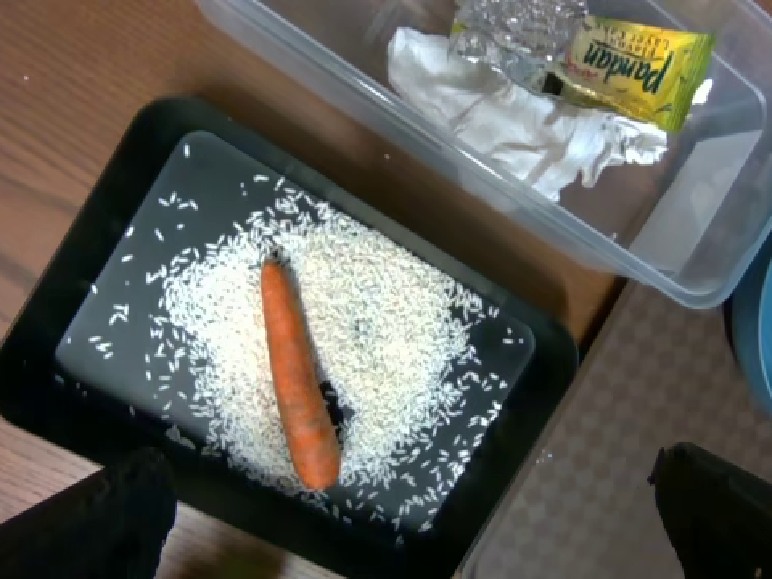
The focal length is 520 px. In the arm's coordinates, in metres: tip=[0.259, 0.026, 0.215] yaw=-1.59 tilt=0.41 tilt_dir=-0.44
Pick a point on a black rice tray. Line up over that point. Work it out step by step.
Black rice tray: pixel (102, 375)
Going straight down, the gripper lands at: (341, 316)
Gap right in the image ≈ -0.136 m
Gap up in the image ≈ -0.035 m
Image right, in the arm's axes = (cos(yaw), sin(yaw)) = (cos(-1.59), sin(-1.59)) = (-0.019, -1.000)
Image up, in the arm's axes = (-sin(yaw), cos(yaw)) = (1.000, -0.019)
Move = gap right * image right + gap up * image up = -0.136 * (-0.019, -1.000) + (-0.035) * (1.000, -0.019) = (-0.032, 0.137) m
Goal = tip + move = (0.259, 0.026) + (-0.032, 0.137) = (0.227, 0.163) m
Distance to move = sqrt((-0.032)^2 + 0.137^2) = 0.141 m
Lined up to begin with (within 0.02 m)? 0.141 >= 0.02, so no
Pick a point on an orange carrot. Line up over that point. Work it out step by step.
Orange carrot: pixel (312, 441)
Going straight down, the gripper lands at: (341, 316)
Gap right in the image ≈ -0.018 m
Gap up in the image ≈ -0.067 m
Image right, in the arm's axes = (cos(yaw), sin(yaw)) = (cos(-1.59), sin(-1.59)) = (-0.019, -1.000)
Image up, in the arm's axes = (-sin(yaw), cos(yaw)) = (1.000, -0.019)
Move = gap right * image right + gap up * image up = -0.018 * (-0.019, -1.000) + (-0.067) * (1.000, -0.019) = (-0.067, 0.019) m
Goal = tip + move = (0.259, 0.026) + (-0.067, 0.019) = (0.192, 0.045) m
Distance to move = sqrt((-0.067)^2 + 0.019^2) = 0.070 m
Lined up to begin with (within 0.02 m)? 0.070 >= 0.02, so no
